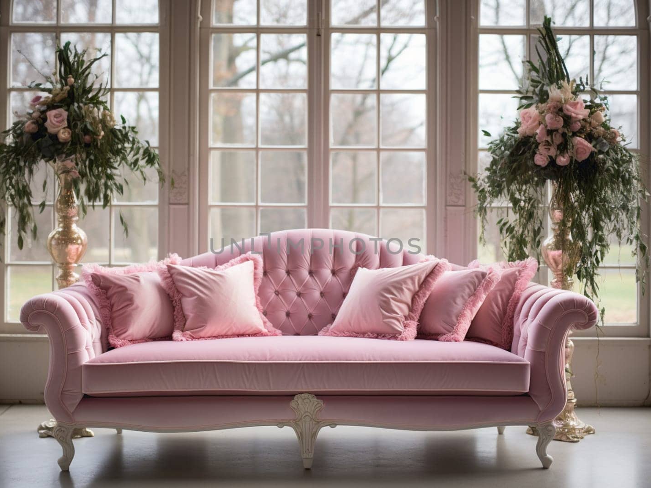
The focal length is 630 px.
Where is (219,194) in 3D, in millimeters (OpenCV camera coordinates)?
(-643, -302, 3817)

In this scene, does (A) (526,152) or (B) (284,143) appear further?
(B) (284,143)

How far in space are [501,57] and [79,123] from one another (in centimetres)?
245

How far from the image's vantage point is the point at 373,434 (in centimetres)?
315

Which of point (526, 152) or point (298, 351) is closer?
point (298, 351)

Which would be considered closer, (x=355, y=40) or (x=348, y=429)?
(x=348, y=429)

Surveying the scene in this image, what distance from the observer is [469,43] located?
3763mm

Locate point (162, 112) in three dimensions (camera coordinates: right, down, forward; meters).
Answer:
(-0.96, -0.78, 3.73)

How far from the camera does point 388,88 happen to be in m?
3.83

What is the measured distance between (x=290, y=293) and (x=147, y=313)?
2.43 ft

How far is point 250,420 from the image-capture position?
100 inches

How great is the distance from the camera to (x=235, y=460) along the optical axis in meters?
2.75

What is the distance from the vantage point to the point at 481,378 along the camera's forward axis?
101 inches

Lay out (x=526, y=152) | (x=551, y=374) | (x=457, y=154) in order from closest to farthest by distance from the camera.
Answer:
(x=551, y=374)
(x=526, y=152)
(x=457, y=154)

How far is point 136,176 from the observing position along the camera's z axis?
3.79m

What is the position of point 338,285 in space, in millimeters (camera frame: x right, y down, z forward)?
(66, 215, 3299)

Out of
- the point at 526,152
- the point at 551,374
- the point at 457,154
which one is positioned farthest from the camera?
the point at 457,154

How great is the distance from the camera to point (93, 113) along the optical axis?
3164 millimetres

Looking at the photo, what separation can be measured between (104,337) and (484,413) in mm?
1673

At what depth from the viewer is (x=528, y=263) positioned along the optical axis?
120 inches

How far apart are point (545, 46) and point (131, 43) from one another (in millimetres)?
2359

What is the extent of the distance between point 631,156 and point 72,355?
270cm

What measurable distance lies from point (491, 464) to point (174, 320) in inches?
61.6
